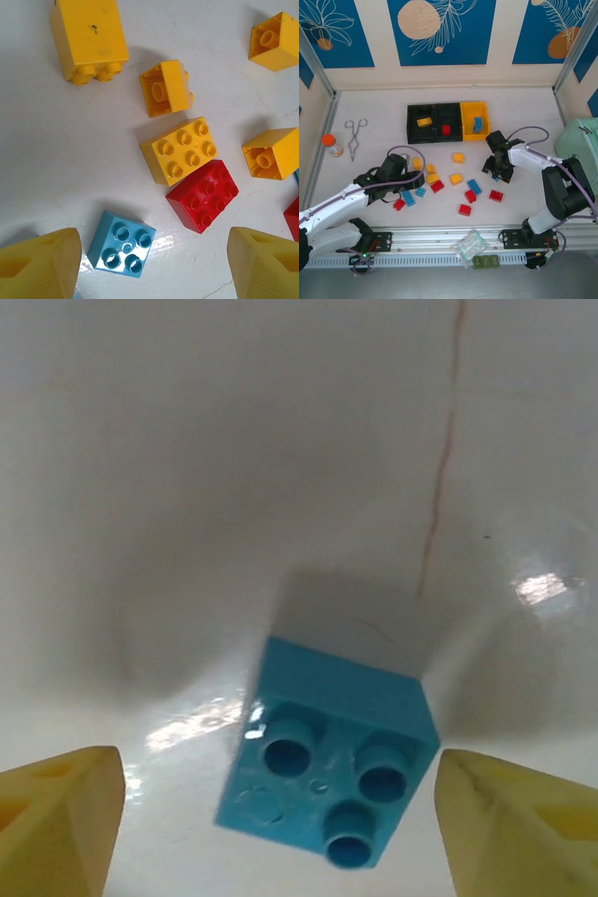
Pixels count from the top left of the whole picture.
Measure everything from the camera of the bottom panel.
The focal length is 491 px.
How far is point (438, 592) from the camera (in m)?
0.089
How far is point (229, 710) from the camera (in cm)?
10.3
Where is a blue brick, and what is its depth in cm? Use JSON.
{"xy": [333, 723], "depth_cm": 7.9}
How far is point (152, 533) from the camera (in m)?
0.090
